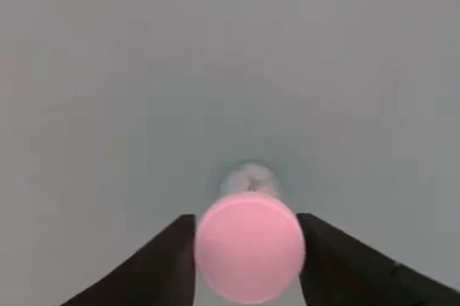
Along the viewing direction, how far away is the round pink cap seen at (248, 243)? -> approx. 8.9 centimeters
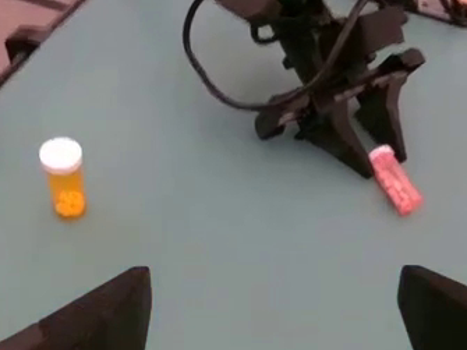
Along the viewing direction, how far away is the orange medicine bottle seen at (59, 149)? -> approx. 29.6 centimeters
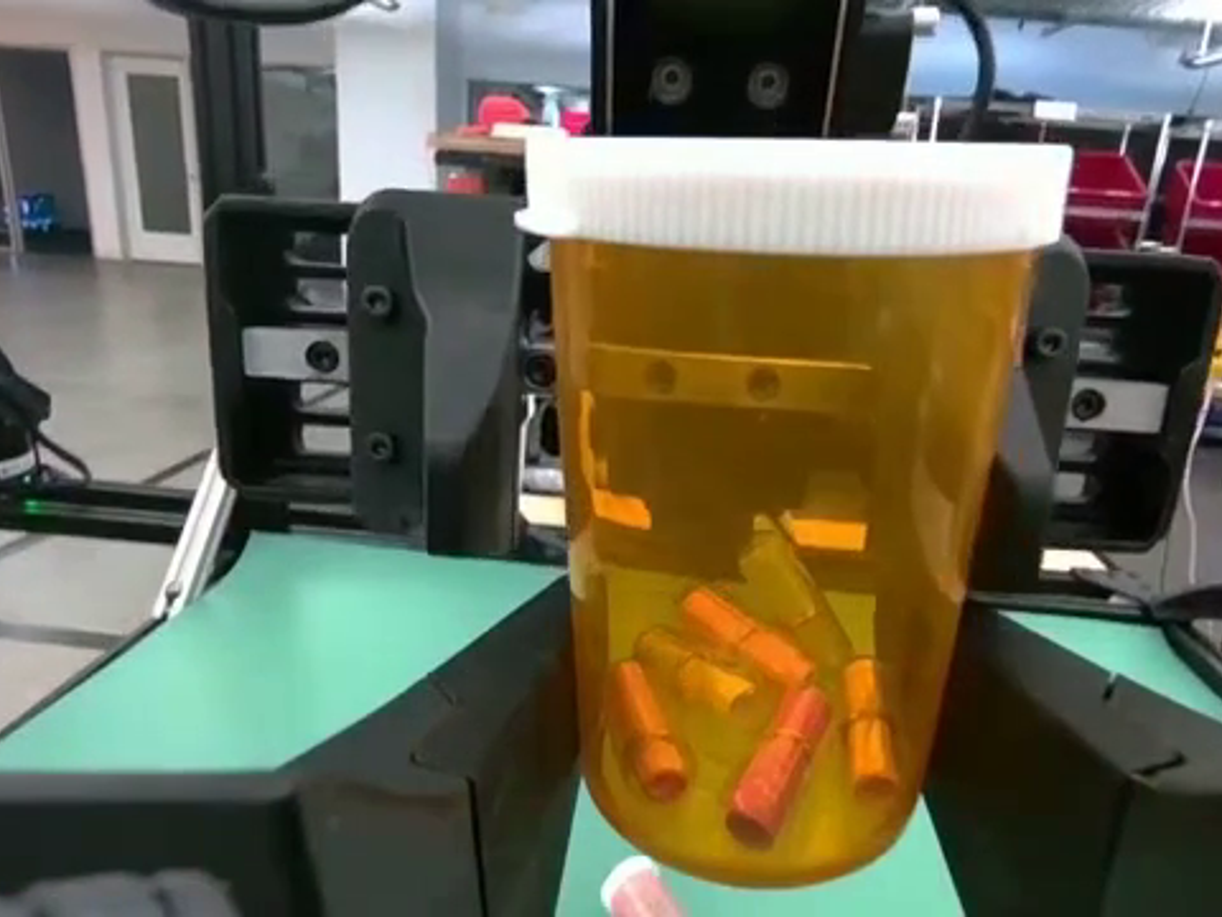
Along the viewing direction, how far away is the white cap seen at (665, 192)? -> approx. 6.3 centimeters
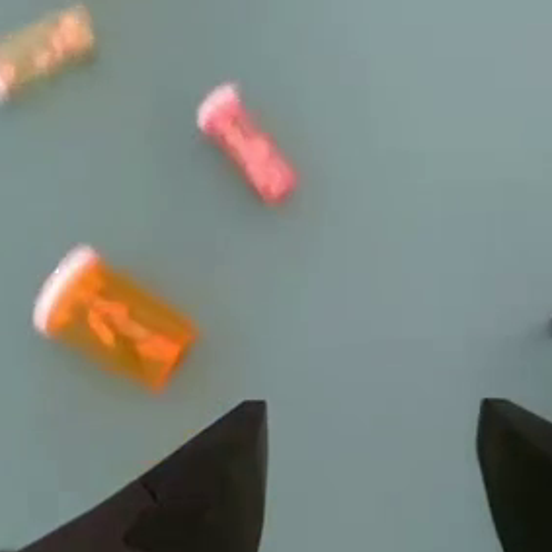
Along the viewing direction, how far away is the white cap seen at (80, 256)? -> approx. 30.3 centimeters
